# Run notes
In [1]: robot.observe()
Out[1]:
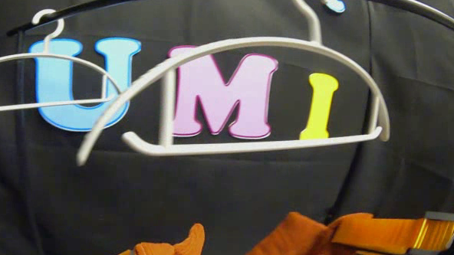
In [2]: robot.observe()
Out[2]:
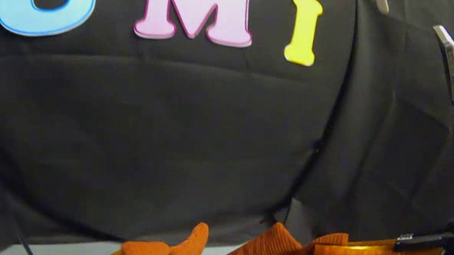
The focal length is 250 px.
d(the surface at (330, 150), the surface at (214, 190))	22.1 in
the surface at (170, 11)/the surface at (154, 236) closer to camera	The surface at (170, 11)
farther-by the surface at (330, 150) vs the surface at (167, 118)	14.6 in
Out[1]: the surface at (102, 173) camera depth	24.1 in
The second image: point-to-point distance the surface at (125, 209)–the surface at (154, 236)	9.8 in
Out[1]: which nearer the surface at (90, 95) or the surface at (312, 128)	The surface at (90, 95)
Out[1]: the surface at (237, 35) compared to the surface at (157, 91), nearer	The surface at (157, 91)
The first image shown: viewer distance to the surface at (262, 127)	30.6 in
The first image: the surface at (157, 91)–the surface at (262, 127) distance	13.7 in
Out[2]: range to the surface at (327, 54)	33.6 in
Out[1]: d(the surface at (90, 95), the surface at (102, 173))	10.1 in
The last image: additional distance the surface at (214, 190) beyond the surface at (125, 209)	5.4 in
